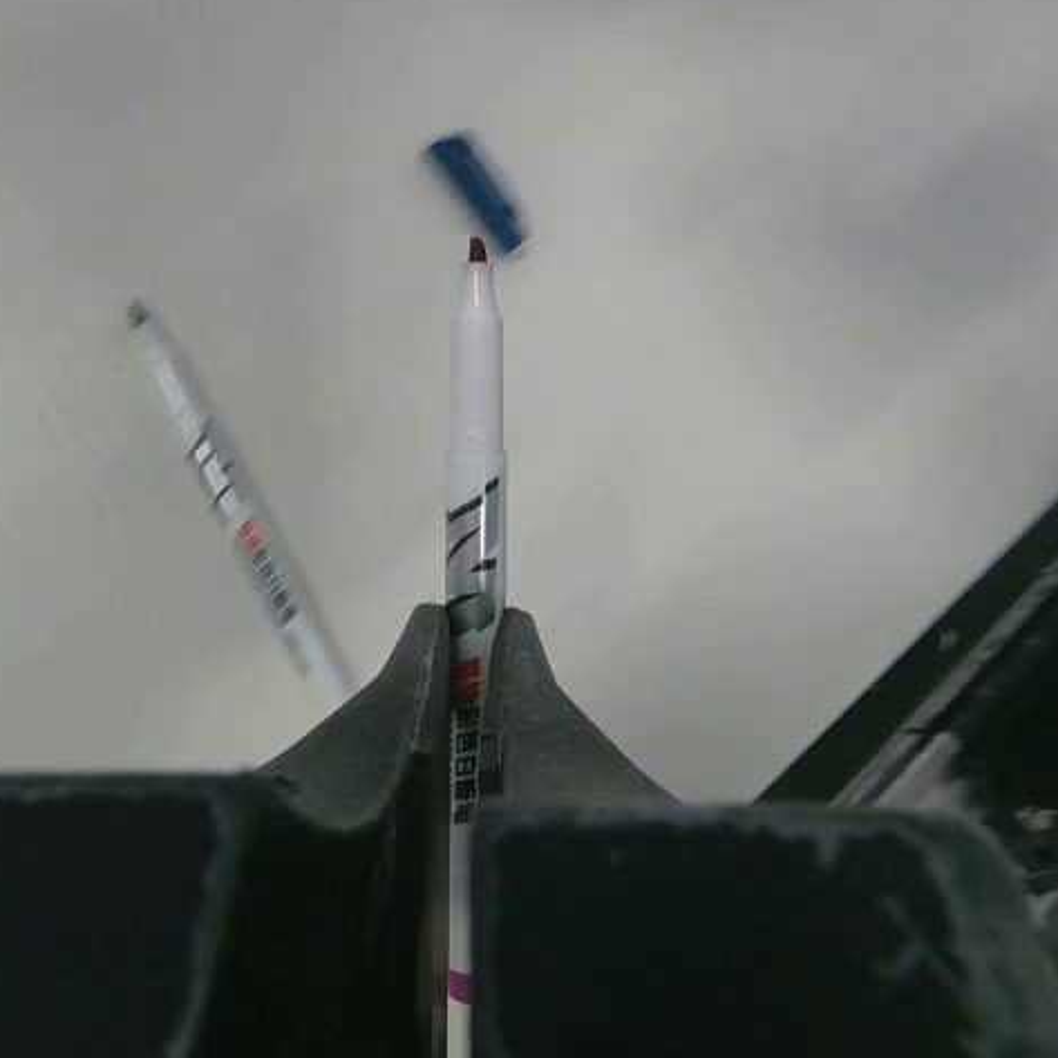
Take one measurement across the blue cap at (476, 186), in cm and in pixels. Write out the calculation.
Real span ≈ 4.1 cm
Opposite edges: (441, 139), (520, 245)
Span in pixels = sqrt((520 - 441)^2 + (245 - 139)^2) = 132 px
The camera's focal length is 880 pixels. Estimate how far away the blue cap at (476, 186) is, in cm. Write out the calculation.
Distance = focal length * real span / span in pixels = 880 * 4.1 / 132 = 27.3 cm
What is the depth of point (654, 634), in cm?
29.9
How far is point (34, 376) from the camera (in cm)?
23.2
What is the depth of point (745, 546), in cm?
31.7
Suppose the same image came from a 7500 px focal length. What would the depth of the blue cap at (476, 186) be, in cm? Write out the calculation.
Distance = focal length * real span / span in pixels = 7500 * 4.1 / 132 = 233.0 cm
